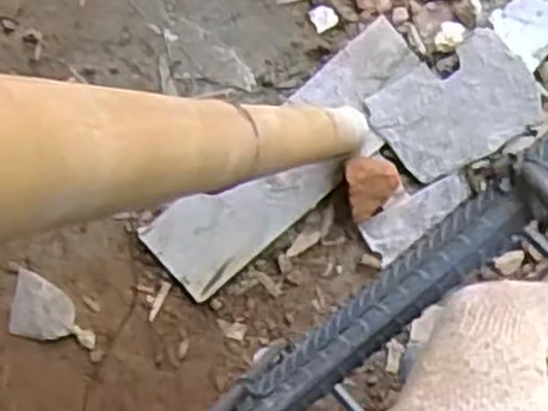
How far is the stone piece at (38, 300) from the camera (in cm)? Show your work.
Edge pixels: (35, 272), (35, 340)
Actual size ≈ 11.4 cm
Size in the image = 340 - 272 = 68 px
Focal length ≈ 850 px
Depth = focal length × actual size / size in the image = 850 × 11.4 / 68 = 142.5 cm
